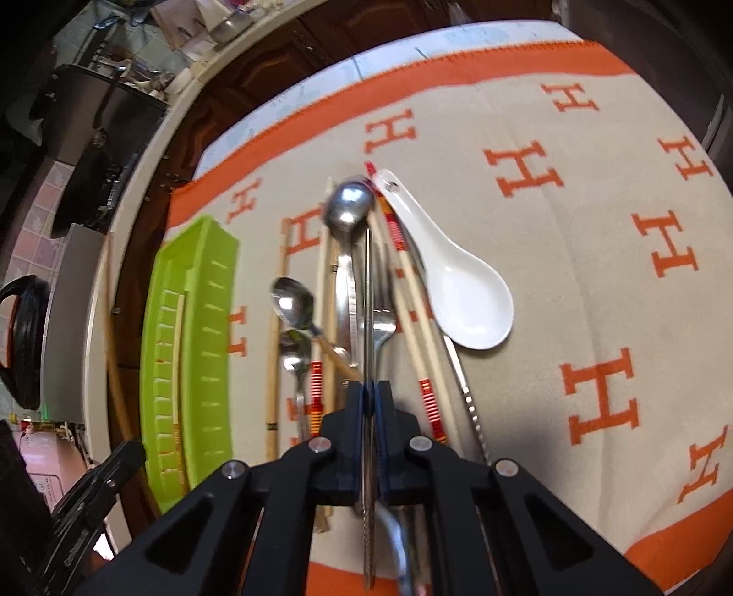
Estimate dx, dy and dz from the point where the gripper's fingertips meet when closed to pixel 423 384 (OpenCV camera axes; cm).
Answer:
(2.9, 0.0, 1.5)

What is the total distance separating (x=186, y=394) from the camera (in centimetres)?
17.4

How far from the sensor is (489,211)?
0.504 ft

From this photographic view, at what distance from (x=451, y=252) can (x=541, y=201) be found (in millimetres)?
71

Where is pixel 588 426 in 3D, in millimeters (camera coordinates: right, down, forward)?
(115, 57, 103)

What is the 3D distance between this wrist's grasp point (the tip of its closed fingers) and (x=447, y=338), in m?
0.051

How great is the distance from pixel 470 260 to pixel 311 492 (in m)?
0.133

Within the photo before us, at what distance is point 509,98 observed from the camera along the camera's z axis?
161 mm

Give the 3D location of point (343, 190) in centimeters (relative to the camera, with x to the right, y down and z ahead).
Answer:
(-1.8, -9.4, 19.7)

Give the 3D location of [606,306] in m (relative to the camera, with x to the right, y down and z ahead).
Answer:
(0.131, -0.005, 0.112)

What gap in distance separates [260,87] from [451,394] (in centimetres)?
94.6

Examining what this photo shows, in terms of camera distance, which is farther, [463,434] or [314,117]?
[314,117]

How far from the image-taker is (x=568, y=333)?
0.120 metres

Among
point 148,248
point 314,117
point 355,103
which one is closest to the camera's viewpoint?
point 355,103

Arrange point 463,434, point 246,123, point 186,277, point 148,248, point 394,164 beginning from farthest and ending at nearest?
1. point 148,248
2. point 246,123
3. point 186,277
4. point 394,164
5. point 463,434

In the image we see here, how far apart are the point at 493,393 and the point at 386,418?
0.068 meters

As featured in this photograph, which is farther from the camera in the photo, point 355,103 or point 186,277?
point 186,277

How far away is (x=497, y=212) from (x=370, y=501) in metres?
0.179

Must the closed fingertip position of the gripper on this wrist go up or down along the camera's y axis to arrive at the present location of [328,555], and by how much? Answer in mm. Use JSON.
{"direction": "down", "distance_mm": 134}

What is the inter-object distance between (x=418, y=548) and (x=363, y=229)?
0.691 feet

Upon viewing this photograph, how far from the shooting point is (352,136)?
22.2cm

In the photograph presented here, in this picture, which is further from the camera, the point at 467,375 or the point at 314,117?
the point at 314,117

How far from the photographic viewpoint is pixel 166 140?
0.422m

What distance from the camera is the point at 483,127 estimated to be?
0.547ft

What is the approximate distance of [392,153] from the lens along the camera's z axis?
0.644 ft

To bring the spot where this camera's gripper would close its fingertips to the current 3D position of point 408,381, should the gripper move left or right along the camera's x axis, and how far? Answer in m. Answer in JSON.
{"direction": "right", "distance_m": 0.022}

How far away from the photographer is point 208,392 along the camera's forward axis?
0.194 m
